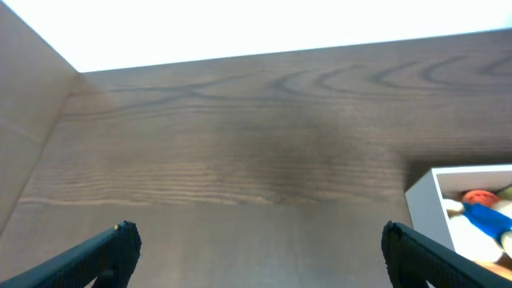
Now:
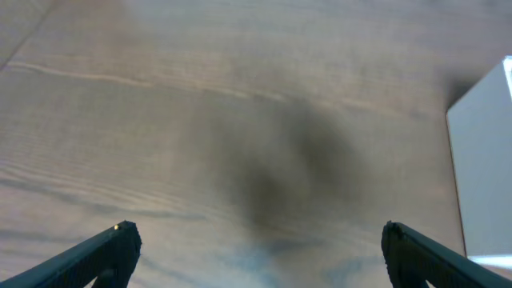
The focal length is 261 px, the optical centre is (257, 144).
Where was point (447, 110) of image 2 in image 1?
[405, 193]
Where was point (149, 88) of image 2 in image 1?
[147, 207]
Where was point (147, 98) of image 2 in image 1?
[147, 217]
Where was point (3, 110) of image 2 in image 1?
[21, 249]
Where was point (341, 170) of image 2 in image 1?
[323, 265]
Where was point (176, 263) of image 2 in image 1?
out of view
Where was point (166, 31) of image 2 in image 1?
[153, 145]
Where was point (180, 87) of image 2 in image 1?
[174, 202]
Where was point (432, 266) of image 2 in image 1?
on the gripper
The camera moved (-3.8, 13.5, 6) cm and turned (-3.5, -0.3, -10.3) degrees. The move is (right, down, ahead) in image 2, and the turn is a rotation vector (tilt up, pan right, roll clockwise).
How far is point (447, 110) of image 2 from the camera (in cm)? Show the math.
Same point in image 1: (405, 193)
Lens distortion: small
Without the rotation = (405, 193) rotated by (3.5, 0.3, 10.3) degrees = (395, 202)
Shift in y = 202 - 110 = 92 px
Pixels from centre = 202 - 144 = 58 px
Depth = (focal length * move down - pixels from centre * move ahead) / shift = (261 * 13.5 - 58 * 6) / 92 = (3523.5 - 348) / 92 = 3175.5 / 92 = 34.5 cm
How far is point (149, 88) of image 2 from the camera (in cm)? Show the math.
Same point in image 1: (147, 207)
Lens distortion: small
Without the rotation = (147, 207) rotated by (3.5, 0.3, 10.3) degrees = (142, 170)
Shift in y = 170 - 88 = 82 px
Pixels from centre = 170 - 144 = 26 px
Depth = (focal length * move down - pixels from centre * move ahead) / shift = (261 * 13.5 - 26 * 6) / 82 = (3523.5 - 156) / 82 = 3367.5 / 82 = 41.1 cm
